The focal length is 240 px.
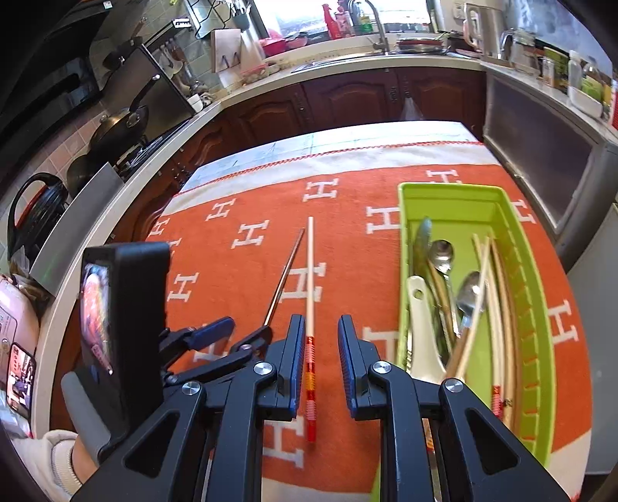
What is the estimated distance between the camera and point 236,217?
334mm

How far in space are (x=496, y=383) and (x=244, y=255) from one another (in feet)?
0.960

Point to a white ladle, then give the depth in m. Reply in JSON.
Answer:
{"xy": [421, 328], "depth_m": 0.153}

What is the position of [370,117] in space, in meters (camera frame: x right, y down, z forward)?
(0.201, -0.587, 0.797)

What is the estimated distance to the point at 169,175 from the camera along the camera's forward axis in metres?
0.564

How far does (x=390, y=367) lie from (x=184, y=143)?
2.682ft

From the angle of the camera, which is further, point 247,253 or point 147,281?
point 247,253

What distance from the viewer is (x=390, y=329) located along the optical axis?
0.604ft

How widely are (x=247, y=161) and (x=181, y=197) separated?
0.561 ft

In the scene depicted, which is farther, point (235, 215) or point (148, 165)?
point (148, 165)

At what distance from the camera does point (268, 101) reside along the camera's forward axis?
76.7 cm

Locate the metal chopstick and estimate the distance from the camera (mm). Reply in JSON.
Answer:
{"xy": [284, 278], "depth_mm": 243}

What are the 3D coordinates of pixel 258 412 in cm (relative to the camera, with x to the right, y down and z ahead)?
(-2.0, 4.8, 6.5)

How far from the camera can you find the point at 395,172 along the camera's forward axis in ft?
0.993

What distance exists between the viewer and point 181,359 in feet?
0.703

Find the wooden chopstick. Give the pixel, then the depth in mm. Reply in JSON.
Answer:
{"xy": [310, 278], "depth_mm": 233}

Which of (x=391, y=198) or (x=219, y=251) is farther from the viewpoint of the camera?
(x=219, y=251)

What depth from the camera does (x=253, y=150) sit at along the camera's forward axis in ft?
1.618

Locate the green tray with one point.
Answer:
[541, 309]

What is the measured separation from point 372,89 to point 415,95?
170 millimetres

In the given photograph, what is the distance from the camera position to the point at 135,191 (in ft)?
1.436
